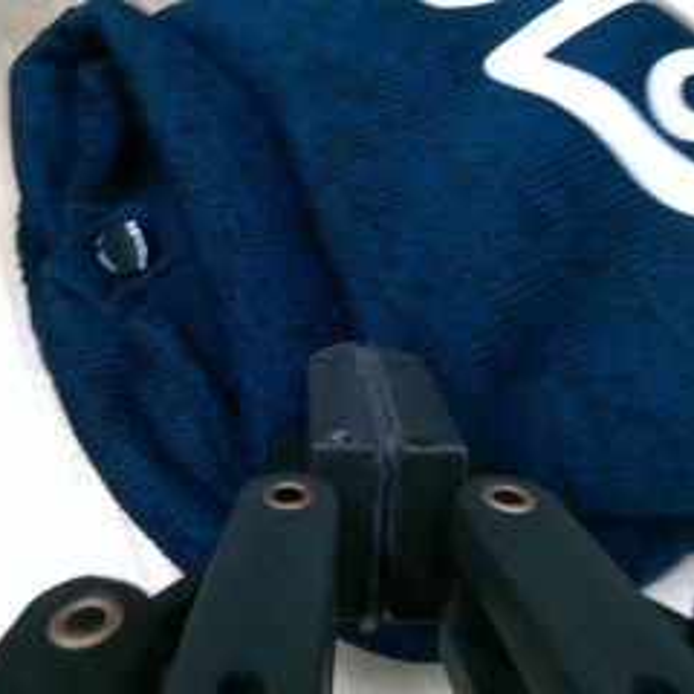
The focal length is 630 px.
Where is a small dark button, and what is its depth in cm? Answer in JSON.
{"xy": [120, 247], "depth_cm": 14.1}
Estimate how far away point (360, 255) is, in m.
0.12
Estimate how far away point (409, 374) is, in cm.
9.6
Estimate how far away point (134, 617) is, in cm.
5.6
